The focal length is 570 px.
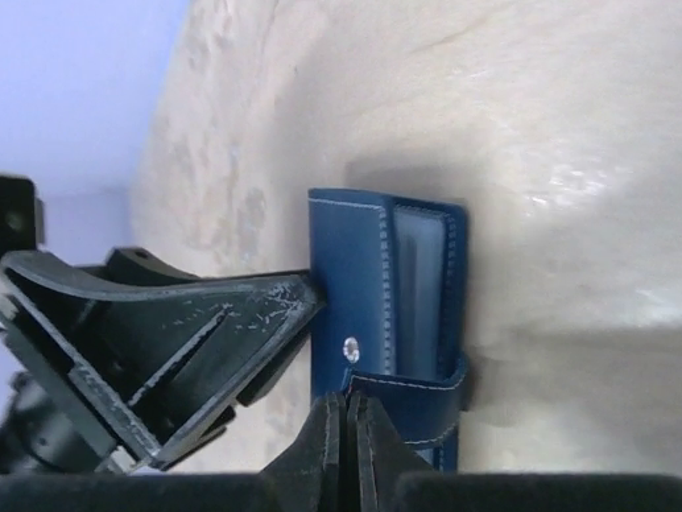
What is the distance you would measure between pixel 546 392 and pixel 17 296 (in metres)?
0.197

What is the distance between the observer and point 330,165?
24.9cm

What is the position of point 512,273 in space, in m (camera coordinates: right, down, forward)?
(0.047, 0.005, 0.155)

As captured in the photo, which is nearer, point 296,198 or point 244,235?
point 296,198

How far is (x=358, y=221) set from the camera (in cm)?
18.2

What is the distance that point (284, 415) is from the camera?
331 millimetres

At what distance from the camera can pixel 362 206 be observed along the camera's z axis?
179mm

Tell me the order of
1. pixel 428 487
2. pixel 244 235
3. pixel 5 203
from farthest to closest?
1. pixel 244 235
2. pixel 5 203
3. pixel 428 487

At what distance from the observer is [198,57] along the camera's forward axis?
433 millimetres

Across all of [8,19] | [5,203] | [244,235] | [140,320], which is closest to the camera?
[140,320]

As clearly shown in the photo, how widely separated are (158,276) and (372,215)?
0.128 metres

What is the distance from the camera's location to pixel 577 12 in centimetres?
13.0

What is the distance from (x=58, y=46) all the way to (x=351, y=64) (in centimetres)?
36.7

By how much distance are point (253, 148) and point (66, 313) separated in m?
0.151

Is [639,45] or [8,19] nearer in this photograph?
[639,45]

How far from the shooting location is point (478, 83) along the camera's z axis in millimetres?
162

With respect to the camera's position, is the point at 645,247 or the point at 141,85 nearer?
the point at 645,247

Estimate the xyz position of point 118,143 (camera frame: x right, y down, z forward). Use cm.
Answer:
(-27.0, -13.6, 70.6)

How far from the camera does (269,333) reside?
20.7 cm

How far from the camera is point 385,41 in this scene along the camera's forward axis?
0.202 m

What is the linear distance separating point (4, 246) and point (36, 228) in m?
0.019

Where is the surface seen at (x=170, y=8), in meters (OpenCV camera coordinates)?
(-0.132, -0.192, 0.453)

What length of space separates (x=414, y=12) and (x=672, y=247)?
114mm
